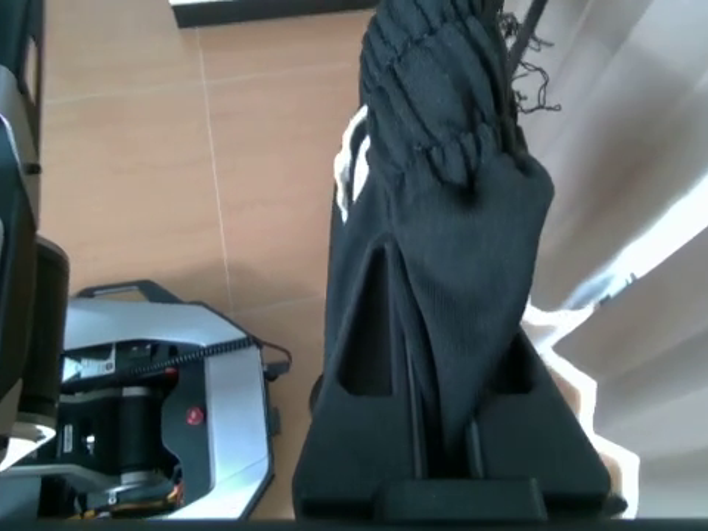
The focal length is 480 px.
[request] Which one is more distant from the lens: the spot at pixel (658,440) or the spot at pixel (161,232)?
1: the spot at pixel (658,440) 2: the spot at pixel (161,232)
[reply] 2
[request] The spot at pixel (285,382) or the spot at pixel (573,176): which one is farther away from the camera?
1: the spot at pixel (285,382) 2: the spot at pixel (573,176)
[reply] 1
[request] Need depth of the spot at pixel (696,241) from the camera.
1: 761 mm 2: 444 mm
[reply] 1
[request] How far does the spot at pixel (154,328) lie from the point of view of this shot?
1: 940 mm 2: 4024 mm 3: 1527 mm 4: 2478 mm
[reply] 1
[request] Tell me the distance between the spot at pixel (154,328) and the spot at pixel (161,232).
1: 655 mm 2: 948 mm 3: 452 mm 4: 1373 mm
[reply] 3
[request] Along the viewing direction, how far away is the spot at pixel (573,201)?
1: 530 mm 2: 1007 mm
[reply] 2
